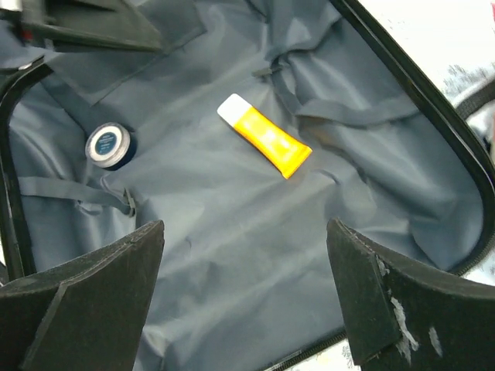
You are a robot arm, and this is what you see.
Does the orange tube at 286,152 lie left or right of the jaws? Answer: right
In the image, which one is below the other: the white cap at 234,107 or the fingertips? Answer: the fingertips
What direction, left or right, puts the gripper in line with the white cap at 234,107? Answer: left
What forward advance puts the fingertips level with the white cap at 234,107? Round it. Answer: approximately 0.23 metres
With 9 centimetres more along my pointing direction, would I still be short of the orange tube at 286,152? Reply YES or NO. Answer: YES
